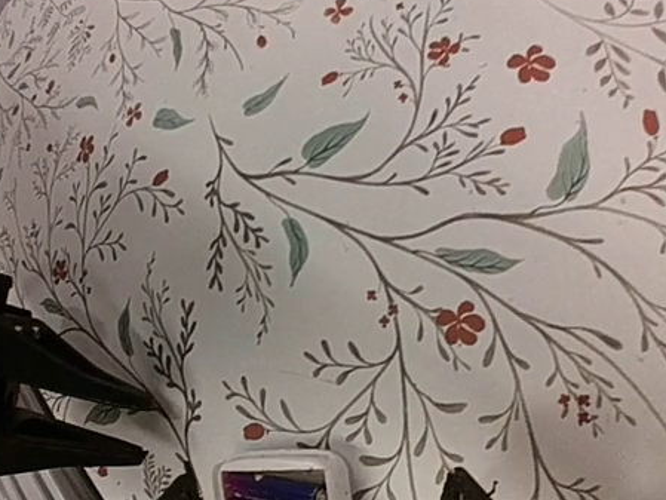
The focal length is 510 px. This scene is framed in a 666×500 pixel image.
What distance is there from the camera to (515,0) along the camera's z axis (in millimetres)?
174

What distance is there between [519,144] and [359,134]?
0.06 m

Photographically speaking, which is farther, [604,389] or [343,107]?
[343,107]

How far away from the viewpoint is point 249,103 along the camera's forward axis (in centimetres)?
22.6

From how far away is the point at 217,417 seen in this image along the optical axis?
0.20m

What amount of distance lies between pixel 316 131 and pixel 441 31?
0.215 feet

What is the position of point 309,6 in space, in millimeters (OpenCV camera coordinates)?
(-11, -115, 222)

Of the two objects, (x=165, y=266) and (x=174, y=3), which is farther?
(x=174, y=3)

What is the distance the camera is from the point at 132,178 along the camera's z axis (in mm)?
256

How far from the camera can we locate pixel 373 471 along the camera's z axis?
0.17 m

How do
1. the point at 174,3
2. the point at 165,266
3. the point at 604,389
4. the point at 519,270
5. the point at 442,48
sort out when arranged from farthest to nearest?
1. the point at 174,3
2. the point at 165,266
3. the point at 442,48
4. the point at 519,270
5. the point at 604,389

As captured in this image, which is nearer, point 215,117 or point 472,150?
point 472,150

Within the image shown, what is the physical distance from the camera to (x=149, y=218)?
0.24 meters

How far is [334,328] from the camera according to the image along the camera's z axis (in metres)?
0.18

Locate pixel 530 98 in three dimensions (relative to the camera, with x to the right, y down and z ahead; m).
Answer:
(0.070, -0.053, 0.165)

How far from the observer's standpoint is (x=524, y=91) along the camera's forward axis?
0.546 ft

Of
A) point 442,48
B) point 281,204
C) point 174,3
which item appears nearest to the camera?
point 442,48

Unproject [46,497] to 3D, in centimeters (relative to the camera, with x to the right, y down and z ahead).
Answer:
(-17.1, 15.2, 24.8)

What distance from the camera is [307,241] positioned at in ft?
0.64

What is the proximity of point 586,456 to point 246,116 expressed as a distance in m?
0.19

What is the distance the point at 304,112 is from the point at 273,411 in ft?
0.41

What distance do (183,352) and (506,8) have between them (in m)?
0.20

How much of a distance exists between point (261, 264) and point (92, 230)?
12.4cm
